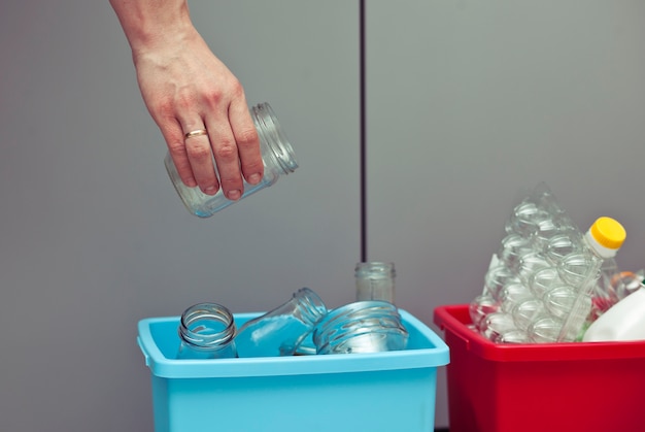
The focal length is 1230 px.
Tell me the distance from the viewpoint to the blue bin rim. Around 3.7 ft
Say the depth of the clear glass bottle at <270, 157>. Around 4.0 ft
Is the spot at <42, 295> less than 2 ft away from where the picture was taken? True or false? False
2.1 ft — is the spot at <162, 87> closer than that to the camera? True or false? False
